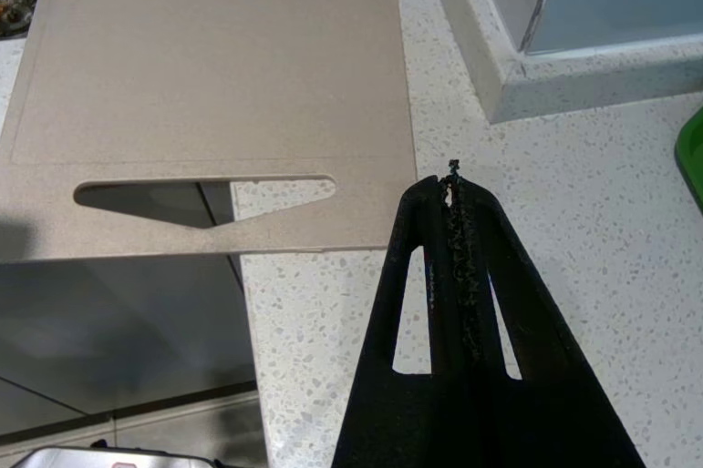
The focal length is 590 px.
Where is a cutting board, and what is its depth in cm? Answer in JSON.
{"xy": [212, 64], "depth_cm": 38.9}
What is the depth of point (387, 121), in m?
0.377
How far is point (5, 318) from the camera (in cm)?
55.5
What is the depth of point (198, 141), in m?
0.356
